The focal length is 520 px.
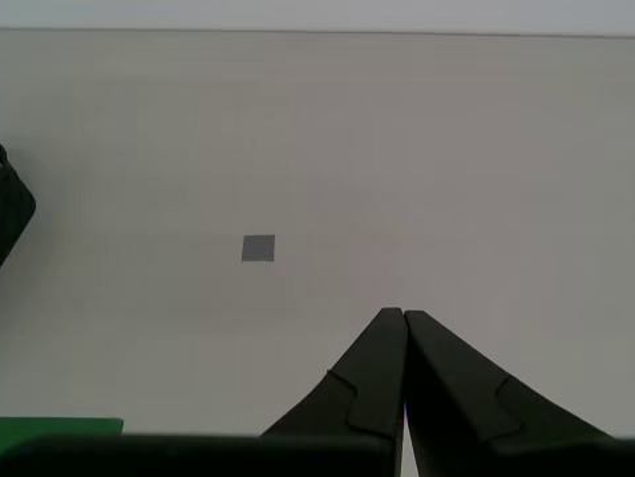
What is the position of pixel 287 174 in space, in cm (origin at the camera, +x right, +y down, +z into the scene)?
(-2.6, -5.7, 46.3)

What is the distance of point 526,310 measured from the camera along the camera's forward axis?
1.256 ft

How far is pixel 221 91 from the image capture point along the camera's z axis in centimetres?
52.1

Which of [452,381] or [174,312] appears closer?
[452,381]

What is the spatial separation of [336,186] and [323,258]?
72 mm

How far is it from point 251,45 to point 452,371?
539 millimetres

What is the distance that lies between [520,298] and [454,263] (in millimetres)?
57

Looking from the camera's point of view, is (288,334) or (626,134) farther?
(626,134)

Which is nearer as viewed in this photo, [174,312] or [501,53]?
[174,312]

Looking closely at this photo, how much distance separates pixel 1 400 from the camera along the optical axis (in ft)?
1.215

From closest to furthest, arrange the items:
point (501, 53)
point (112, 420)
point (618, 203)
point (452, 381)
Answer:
point (452, 381), point (112, 420), point (618, 203), point (501, 53)

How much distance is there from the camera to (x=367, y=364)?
76mm

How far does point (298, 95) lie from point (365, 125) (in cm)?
7.8

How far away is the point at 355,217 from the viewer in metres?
0.436

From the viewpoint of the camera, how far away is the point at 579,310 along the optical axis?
0.380 metres

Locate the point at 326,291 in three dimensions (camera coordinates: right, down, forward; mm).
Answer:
(7, 41, 402)

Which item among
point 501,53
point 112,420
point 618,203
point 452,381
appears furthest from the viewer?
point 501,53

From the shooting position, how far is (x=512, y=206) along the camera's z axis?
43.2 centimetres

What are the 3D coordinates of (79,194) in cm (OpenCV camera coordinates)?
(-20.6, -3.8, 46.1)

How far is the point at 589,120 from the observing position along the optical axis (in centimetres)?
47.5

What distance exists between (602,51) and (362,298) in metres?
0.388

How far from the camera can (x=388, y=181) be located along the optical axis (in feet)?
1.486

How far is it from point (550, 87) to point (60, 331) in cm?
49.2
